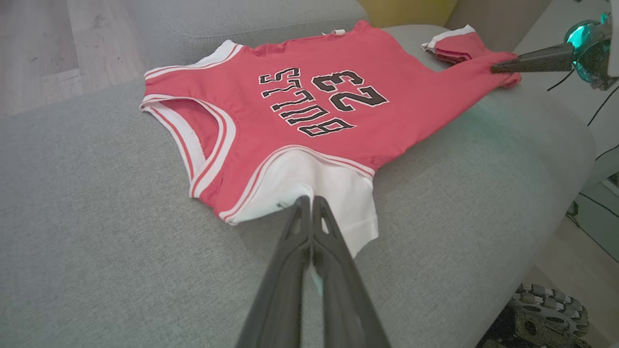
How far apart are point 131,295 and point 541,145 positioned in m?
0.572

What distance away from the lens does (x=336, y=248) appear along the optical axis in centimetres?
7.6

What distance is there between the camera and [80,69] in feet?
2.768

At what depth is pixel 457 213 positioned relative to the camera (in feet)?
0.867

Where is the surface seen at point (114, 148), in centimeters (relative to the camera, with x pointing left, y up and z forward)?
(20.4, 3.8, 24.2)

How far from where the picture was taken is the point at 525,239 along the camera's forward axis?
0.273m

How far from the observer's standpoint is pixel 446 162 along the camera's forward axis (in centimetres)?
29.8

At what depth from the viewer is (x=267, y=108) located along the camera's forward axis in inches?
11.61

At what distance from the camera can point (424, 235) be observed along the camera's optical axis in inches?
9.54

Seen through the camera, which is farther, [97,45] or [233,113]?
[97,45]

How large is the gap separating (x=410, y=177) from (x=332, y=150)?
0.325 ft

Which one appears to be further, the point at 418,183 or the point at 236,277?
the point at 418,183

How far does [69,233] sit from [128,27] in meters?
1.298

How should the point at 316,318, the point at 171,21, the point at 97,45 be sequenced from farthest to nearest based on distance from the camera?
1. the point at 97,45
2. the point at 171,21
3. the point at 316,318

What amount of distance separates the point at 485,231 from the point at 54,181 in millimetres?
452

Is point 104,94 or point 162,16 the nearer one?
point 104,94

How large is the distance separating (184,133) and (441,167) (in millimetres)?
308

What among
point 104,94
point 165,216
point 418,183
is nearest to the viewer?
point 165,216

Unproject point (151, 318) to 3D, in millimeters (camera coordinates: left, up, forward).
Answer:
(116, -99, 168)

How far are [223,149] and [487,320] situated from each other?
313mm

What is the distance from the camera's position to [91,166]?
0.227 meters

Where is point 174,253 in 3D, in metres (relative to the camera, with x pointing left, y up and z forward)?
(0.112, -0.057, 0.193)

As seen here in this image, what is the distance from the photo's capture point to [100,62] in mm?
879
